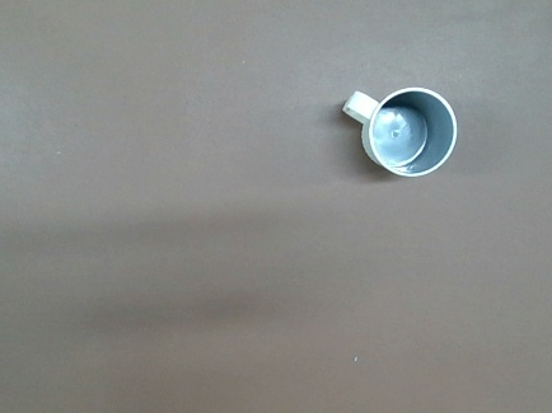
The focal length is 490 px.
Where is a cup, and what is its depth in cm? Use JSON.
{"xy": [408, 127], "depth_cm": 54.2}
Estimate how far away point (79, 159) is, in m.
0.57
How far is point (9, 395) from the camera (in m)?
0.66
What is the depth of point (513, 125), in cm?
54.1
